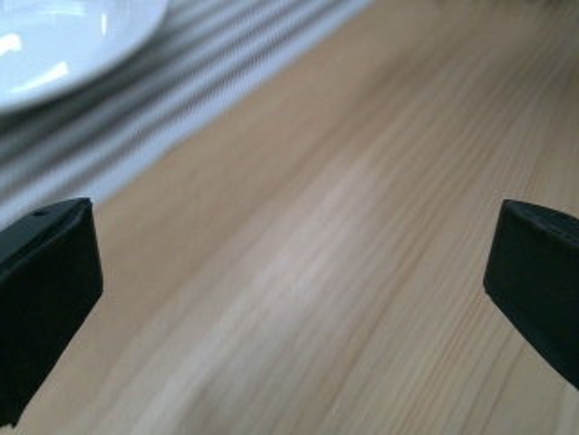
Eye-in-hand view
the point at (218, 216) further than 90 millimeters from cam Yep
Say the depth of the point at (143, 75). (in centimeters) About 26.6 centimeters
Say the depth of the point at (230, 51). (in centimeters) About 28.6 centimeters
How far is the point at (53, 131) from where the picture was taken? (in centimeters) About 23.0 centimeters
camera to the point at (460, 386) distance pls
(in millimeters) About 156 millimeters
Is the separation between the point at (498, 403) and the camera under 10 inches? Yep
